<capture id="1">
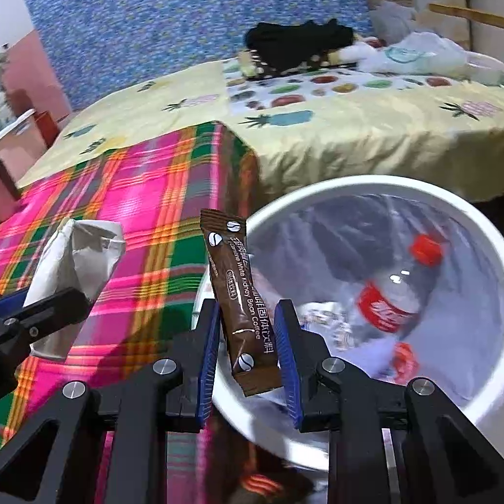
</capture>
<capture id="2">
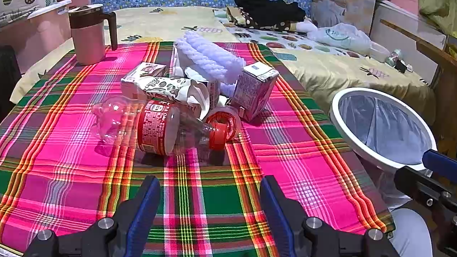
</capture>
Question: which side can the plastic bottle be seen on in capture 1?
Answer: right

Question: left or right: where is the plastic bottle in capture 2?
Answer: left

